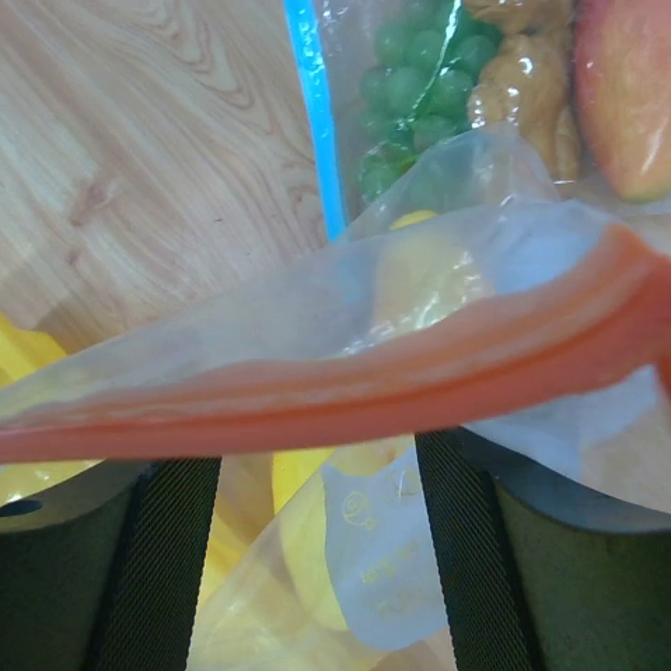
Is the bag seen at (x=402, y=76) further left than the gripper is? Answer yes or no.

No.

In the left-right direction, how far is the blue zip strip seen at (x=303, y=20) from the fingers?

From here, 8mm left.

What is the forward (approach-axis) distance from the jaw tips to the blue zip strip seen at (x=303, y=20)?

183mm ahead.

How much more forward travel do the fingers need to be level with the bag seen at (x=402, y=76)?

That'd be 153mm.

